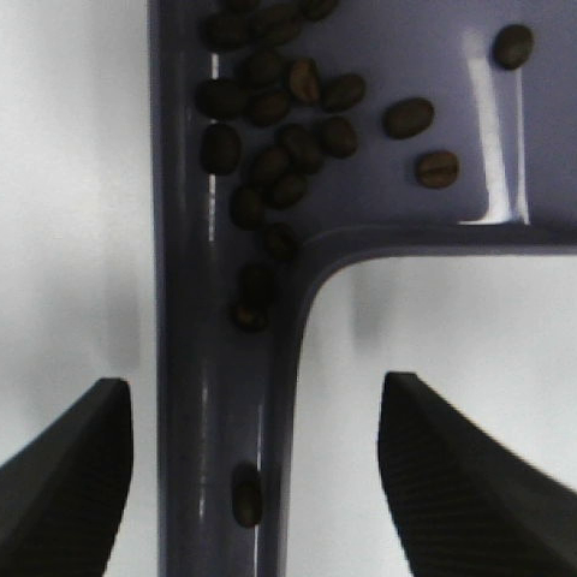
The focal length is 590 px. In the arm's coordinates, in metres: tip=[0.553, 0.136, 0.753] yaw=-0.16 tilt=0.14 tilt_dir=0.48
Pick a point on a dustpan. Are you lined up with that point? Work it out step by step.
Dustpan: pixel (351, 204)
Going straight down, the gripper lands at: (238, 360)
Gap right in the image ≈ 0.027 m
Gap up in the image ≈ 0.039 m
Image right, in the arm's axes = (cos(yaw), sin(yaw)) = (cos(-0.16), sin(-0.16)) = (0.987, -0.159)
Image up, in the arm's axes = (-sin(yaw), cos(yaw)) = (0.159, 0.987)
Move = gap right × image right + gap up × image up = 0.027 × (0.987, -0.159) + 0.039 × (0.159, 0.987) = (0.033, 0.034) m
Goal = tip + move = (0.553, 0.136) + (0.033, 0.034) = (0.586, 0.170) m
Length of the move = √(0.033² + 0.034²) = 0.047 m
Lined up (within 0.02 m)? 0.047 ≥ 0.02, so no
